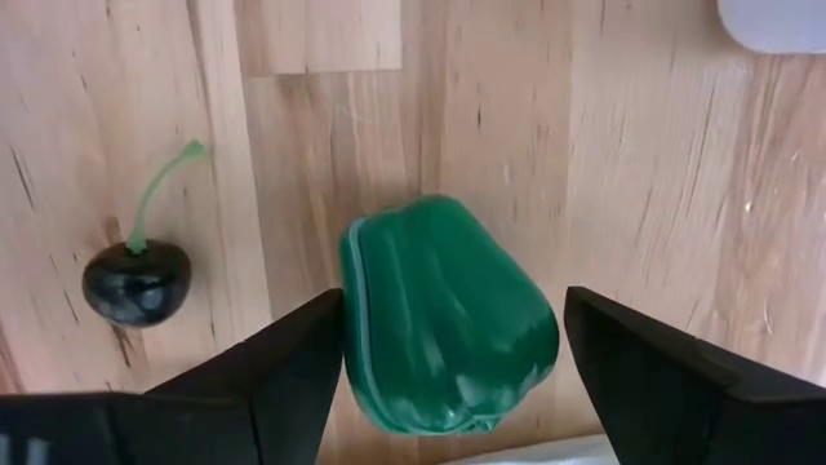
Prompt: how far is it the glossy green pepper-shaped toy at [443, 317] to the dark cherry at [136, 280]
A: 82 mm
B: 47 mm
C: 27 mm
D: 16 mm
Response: A: 82 mm

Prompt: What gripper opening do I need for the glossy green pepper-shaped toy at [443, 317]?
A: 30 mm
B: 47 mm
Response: B: 47 mm

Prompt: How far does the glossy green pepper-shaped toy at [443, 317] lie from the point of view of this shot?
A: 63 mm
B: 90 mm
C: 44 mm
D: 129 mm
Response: B: 90 mm

